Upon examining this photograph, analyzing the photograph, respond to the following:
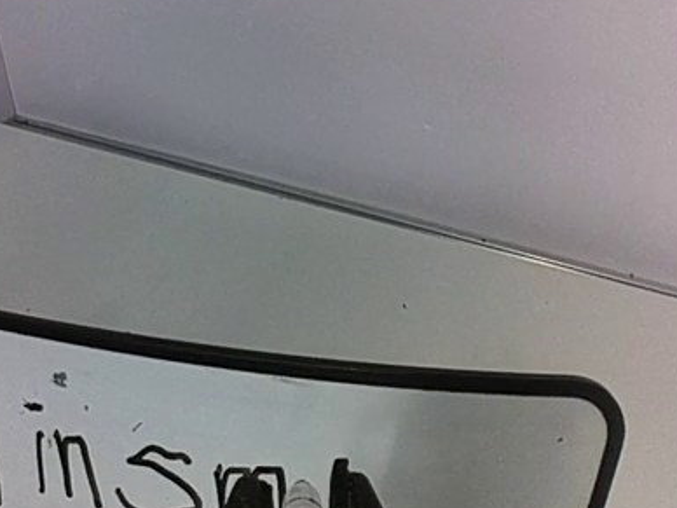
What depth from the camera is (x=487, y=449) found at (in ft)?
0.56

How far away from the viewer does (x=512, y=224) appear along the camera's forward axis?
0.57 metres

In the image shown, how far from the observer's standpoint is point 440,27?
48.6 cm

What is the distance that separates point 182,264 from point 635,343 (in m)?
0.40

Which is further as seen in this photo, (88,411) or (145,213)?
(145,213)

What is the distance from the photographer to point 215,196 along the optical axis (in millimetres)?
613

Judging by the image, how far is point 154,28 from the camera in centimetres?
60.6

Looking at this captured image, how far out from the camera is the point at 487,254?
54.3 cm

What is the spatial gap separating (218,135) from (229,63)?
91 millimetres

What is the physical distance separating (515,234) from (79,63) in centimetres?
55.8

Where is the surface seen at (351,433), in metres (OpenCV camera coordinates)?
(0.004, 0.054, 0.175)

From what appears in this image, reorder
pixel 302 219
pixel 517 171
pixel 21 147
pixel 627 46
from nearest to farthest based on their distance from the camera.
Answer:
pixel 627 46 → pixel 517 171 → pixel 302 219 → pixel 21 147

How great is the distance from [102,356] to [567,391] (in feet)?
0.47

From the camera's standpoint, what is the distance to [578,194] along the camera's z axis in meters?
0.52

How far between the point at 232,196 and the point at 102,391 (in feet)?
1.46

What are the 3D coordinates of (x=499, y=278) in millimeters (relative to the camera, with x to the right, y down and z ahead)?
(142, 23, 519)

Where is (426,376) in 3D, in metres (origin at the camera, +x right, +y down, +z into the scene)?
(0.025, 0.035, 0.169)

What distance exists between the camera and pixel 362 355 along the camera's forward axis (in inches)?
17.71

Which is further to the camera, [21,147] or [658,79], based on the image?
[21,147]

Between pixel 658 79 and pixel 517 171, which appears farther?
pixel 517 171

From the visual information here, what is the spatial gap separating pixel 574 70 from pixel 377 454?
0.40 meters

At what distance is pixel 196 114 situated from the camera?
0.65 metres

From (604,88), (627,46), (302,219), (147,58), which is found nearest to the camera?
(627,46)
